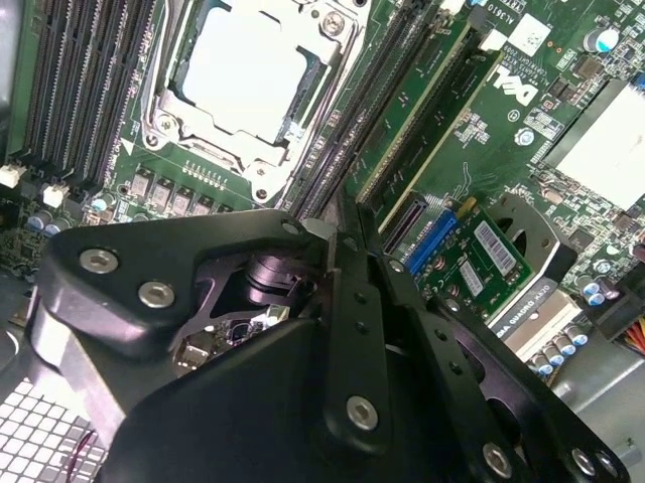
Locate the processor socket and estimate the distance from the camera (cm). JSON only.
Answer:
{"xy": [253, 69], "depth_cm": 16.3}

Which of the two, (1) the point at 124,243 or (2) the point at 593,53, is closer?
(1) the point at 124,243

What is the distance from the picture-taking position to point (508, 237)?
6.07 inches

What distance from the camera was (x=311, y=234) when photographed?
0.133 meters

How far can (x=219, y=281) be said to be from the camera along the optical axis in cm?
10.2

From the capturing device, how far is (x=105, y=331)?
68 millimetres

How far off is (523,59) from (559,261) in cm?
8.8

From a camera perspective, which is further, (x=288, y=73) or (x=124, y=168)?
(x=124, y=168)

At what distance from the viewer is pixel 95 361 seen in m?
0.066

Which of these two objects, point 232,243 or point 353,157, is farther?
point 353,157

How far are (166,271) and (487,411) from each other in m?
0.069

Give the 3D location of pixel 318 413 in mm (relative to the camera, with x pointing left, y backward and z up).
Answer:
(0, -64, -28)

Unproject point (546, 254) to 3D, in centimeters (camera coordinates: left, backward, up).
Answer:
(-7.6, -13.3, -0.5)

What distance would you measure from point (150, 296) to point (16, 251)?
0.202 meters

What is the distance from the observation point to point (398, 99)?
17.0 centimetres

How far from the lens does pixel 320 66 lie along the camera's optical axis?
163 mm

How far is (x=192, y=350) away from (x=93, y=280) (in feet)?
0.570

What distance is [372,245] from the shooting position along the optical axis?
0.142m
